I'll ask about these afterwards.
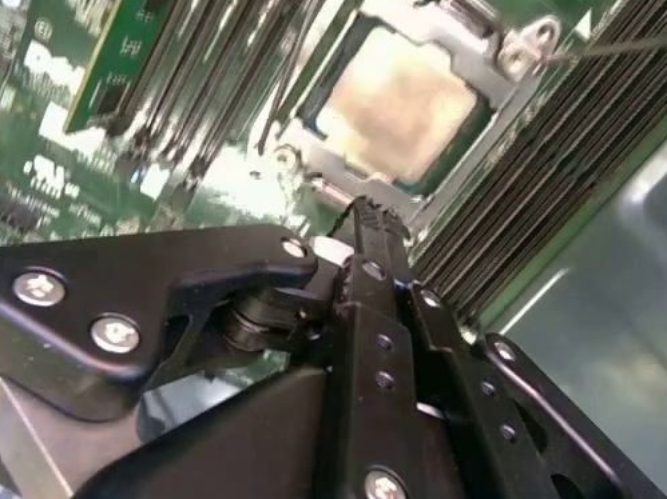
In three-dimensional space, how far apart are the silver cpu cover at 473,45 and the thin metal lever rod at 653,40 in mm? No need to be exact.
61
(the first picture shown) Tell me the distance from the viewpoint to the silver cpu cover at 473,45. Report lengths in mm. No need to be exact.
172
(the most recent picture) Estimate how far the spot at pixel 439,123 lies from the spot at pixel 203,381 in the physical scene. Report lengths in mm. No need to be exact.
166
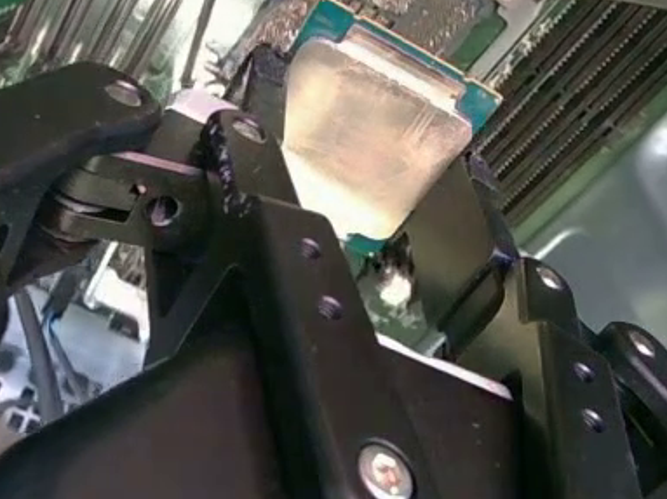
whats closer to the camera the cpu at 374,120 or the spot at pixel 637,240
cpu at 374,120
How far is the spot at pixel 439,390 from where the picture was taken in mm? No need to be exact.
89
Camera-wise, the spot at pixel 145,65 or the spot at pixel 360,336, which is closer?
spot at pixel 360,336
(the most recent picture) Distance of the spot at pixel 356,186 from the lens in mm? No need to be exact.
151
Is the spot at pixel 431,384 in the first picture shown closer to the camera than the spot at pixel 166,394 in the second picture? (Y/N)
N.
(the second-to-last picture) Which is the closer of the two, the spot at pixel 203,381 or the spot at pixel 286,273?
spot at pixel 286,273
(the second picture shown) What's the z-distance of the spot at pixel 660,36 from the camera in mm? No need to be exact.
184
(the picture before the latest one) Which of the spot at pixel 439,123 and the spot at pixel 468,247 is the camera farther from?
spot at pixel 468,247
